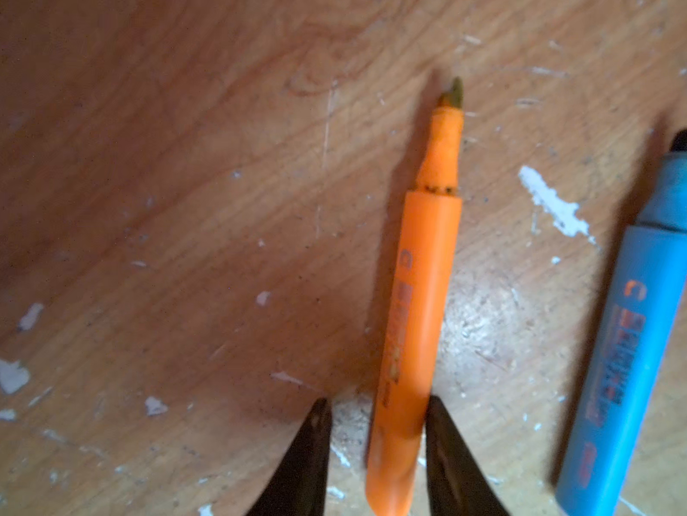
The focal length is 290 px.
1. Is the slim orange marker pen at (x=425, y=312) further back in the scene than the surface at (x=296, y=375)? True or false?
False
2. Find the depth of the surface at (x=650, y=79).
About 7.1 cm
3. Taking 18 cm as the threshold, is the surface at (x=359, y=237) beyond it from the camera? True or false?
False
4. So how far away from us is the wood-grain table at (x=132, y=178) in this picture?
About 8.6 cm
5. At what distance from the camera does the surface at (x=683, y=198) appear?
About 6.8 cm
